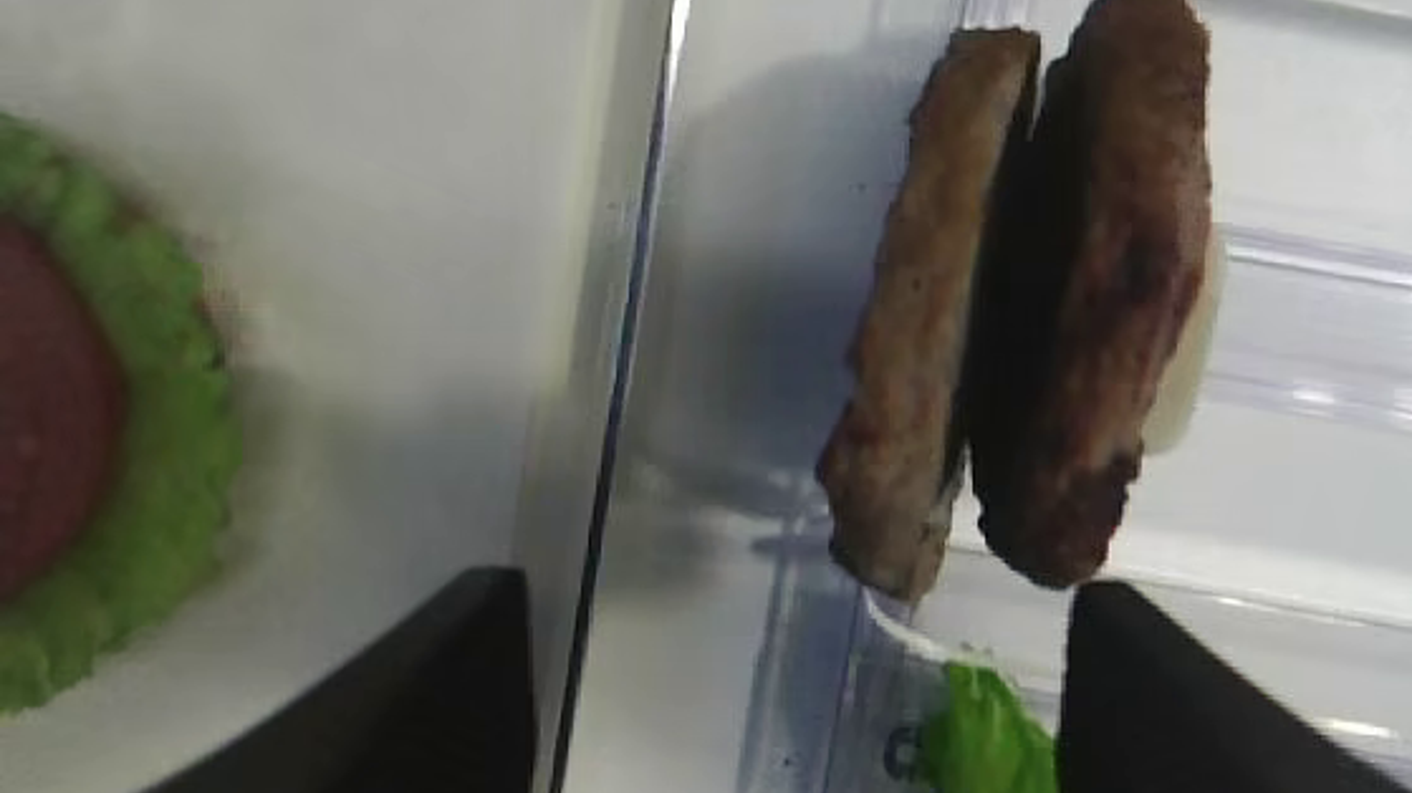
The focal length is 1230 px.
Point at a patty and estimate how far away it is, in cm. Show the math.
Location: (895, 450)
Edges: (861, 581), (1003, 31)
Span in pixels = sqrt((1003 - 861)^2 + (581 - 31)^2) = 568 px
Physical span: about 8.0 cm
Depth = focal length * physical span / span in pixels = 1230 * 8.0 / 568 = 17.3 cm
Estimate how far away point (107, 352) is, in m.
0.230
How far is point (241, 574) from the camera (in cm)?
26.1
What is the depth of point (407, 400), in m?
0.255
